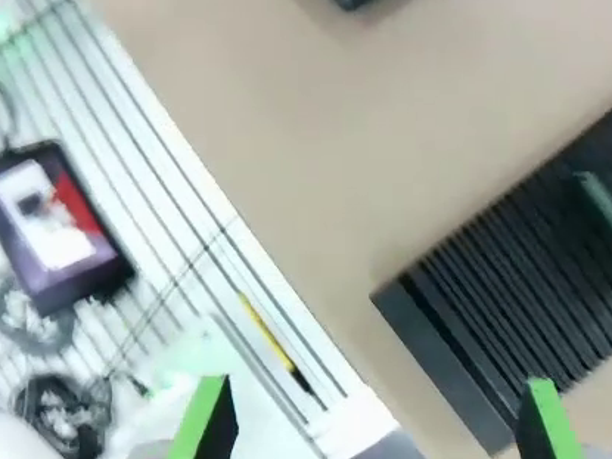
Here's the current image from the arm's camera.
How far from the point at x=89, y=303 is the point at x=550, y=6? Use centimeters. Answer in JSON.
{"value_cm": 65.3}

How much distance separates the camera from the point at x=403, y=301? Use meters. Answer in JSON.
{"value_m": 0.415}

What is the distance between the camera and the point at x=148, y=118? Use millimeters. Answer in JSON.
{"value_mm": 661}

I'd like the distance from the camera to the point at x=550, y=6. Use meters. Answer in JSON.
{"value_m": 0.446}

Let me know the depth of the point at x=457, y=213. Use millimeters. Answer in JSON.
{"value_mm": 456}

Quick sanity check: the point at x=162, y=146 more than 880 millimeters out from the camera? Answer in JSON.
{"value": false}

